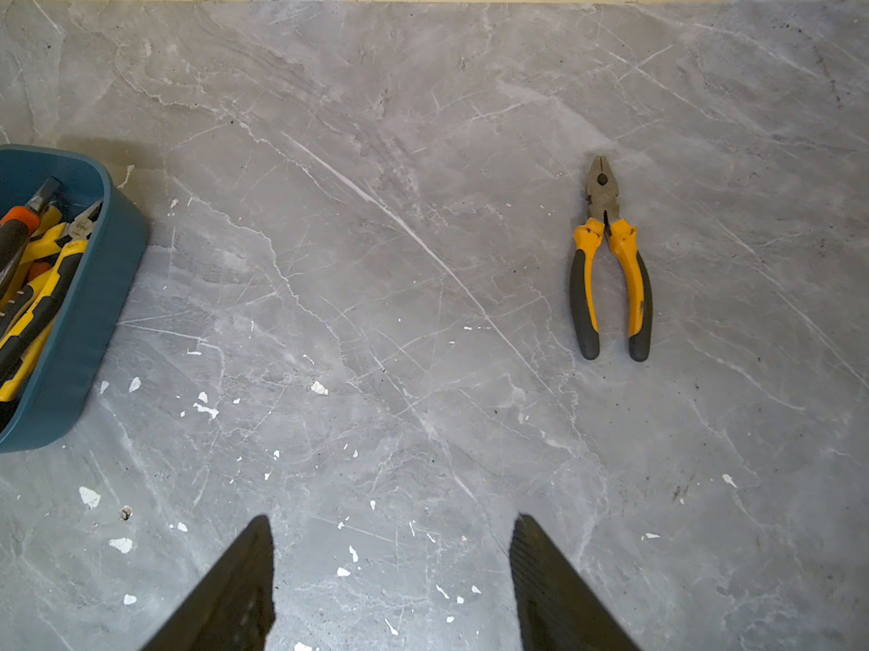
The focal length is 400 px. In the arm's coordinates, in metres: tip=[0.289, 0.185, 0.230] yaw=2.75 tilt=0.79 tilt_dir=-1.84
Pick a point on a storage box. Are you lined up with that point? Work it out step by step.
Storage box: at (100, 298)
Where the gripper would land if it went straight down: (420, 480)
Error right in the picture ~ -0.270 m
Error up in the picture ~ 0.135 m
Picture right, in the arm's axes = (cos(yaw), sin(yaw)) = (cos(2.75), sin(2.75)) = (-0.924, 0.382)
Picture up, in the arm's axes = (-sin(yaw), cos(yaw)) = (-0.382, -0.924)
Move = error right * picture right + error up * picture up = -0.270 * (-0.924, 0.382) + 0.135 * (-0.382, -0.924) = (0.198, -0.228) m
Goal = tip + move = (0.289, 0.185) + (0.198, -0.228) = (0.487, -0.043) m
Length of the move = sqrt(0.198**2 + (-0.228)**2) = 0.302 m
Lined up (within 0.02 m)? 0.302 >= 0.02, so no
